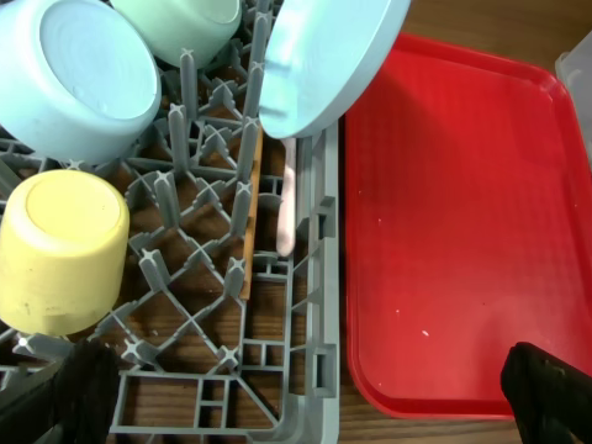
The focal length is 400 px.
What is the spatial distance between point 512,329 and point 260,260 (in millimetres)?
247

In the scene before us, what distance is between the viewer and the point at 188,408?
0.943ft

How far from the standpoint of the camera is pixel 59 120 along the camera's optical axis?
253 mm

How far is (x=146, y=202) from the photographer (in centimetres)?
34.2

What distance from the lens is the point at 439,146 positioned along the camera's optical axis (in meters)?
0.430

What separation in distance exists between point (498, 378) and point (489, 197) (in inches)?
7.13

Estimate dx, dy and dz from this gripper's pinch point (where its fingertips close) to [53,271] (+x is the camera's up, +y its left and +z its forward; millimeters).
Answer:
(9, 125, 110)

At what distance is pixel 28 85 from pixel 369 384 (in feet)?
1.034

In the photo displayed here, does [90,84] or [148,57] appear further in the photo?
[148,57]

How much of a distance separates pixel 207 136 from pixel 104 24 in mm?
113

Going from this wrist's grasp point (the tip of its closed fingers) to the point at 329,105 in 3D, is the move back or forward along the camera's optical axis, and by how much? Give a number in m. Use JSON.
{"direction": "forward", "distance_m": 0.157}

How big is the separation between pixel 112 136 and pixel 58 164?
0.298 ft

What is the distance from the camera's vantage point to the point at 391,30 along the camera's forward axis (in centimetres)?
22.1

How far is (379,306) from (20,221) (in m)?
0.267

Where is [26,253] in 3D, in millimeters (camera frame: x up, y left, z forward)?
(-15, 132, 200)

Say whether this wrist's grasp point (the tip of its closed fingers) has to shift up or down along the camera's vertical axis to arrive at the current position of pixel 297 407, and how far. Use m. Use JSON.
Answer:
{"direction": "down", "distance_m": 0.089}

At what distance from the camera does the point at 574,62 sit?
496 millimetres

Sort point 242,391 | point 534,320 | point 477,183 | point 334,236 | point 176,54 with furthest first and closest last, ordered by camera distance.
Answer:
point 477,183 > point 534,320 > point 176,54 > point 242,391 > point 334,236

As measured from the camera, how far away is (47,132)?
0.849ft

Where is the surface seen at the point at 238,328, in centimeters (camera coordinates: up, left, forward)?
(-8.5, 4.5, 31.9)

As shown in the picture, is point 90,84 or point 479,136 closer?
point 90,84

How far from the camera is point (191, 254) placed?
0.332 meters

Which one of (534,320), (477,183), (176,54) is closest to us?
(176,54)

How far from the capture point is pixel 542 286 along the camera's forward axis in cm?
39.2

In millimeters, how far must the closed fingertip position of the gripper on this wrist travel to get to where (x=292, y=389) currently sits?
222

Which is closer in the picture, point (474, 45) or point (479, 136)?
point (479, 136)

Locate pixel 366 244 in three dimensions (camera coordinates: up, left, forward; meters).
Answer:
(-0.021, -0.066, 0.369)
